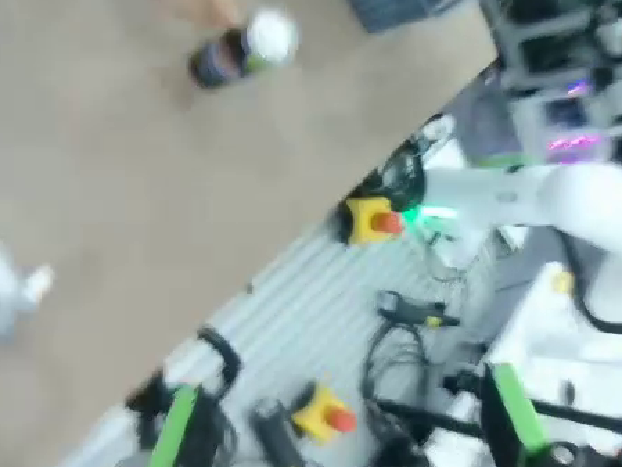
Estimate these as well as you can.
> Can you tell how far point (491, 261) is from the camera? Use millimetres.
Roughly 1214 millimetres
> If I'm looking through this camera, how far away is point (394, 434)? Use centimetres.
Roughly 95.3 centimetres
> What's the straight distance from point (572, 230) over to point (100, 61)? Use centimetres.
Roughly 71.3 centimetres
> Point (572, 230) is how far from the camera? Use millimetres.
Roughly 729 millimetres
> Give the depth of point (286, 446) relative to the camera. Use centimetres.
Roughly 76.7 centimetres
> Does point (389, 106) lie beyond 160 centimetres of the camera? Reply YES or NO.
NO
